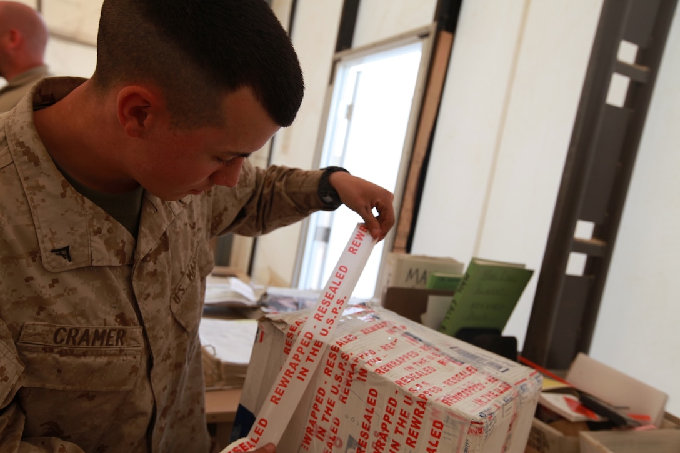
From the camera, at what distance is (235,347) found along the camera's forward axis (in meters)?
1.32

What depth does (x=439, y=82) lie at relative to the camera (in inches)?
83.1

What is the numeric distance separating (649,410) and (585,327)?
14.8 inches

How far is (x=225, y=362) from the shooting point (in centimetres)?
122

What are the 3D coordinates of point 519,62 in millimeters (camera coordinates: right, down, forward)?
(671, -616, 1743)

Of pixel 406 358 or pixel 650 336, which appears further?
pixel 650 336

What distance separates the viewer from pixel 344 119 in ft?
10.3

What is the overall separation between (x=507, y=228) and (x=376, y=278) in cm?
81

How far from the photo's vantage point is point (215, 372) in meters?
1.23

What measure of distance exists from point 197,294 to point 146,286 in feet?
0.46

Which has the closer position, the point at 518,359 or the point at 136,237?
the point at 136,237

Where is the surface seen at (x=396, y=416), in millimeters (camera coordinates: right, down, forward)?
(74, 248, 606)

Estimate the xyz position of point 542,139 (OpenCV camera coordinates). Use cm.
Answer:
(71, -30, 162)

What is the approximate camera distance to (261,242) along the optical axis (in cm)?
403

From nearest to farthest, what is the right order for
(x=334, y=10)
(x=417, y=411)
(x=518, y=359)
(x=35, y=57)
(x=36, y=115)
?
(x=417, y=411), (x=36, y=115), (x=518, y=359), (x=35, y=57), (x=334, y=10)

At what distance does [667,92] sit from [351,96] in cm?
200

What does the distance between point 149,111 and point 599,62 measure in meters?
1.09

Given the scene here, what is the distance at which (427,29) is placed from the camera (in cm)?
216

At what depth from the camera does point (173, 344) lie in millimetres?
834

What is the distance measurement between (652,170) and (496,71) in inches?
28.2

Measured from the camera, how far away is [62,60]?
13.8 ft

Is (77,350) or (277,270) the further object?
(277,270)

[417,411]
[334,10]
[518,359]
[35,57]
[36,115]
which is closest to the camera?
[417,411]
